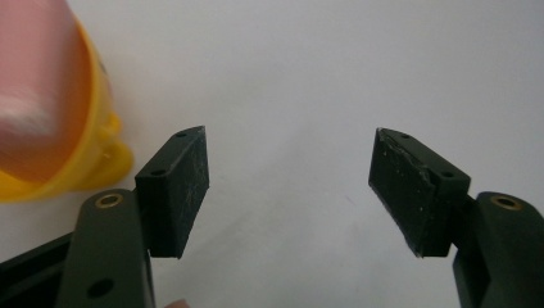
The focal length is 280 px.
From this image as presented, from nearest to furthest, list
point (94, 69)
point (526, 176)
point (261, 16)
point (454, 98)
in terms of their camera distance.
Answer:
point (94, 69), point (526, 176), point (454, 98), point (261, 16)

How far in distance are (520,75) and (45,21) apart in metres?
0.312

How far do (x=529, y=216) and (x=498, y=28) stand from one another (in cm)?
26.2

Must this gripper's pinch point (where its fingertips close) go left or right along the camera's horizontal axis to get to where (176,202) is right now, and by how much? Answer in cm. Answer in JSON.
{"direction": "left", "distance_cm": 3.2}

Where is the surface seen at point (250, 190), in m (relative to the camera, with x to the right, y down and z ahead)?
(-0.012, 0.021, 0.159)

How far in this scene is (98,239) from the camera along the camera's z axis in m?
0.061

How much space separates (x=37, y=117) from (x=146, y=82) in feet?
0.322

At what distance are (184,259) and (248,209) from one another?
4.1 cm

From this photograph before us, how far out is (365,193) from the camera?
0.541 ft

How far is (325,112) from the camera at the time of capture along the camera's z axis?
0.621 ft

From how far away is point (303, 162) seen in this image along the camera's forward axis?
170 mm

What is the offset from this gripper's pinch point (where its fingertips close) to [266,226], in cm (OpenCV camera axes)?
(-0.8, 4.4, 4.3)

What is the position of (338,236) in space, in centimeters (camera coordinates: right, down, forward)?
(3.6, 4.5, 15.2)

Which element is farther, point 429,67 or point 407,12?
point 407,12

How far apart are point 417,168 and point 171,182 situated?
0.071 metres

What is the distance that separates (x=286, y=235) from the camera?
150mm

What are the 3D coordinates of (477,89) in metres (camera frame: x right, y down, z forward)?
(0.158, -0.050, 0.212)

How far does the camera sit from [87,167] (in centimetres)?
12.6

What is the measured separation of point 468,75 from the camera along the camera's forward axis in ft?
0.716

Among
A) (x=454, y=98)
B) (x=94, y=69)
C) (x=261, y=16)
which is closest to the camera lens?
(x=94, y=69)

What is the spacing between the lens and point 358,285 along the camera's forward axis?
0.141 metres

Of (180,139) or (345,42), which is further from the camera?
(345,42)

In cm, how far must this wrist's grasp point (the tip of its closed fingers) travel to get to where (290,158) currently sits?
6.4

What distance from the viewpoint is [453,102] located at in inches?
8.03

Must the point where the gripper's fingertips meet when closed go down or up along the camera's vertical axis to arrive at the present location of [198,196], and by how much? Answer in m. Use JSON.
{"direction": "down", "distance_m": 0.020}

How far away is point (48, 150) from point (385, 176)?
0.125 m

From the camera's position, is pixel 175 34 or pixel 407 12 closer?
pixel 175 34
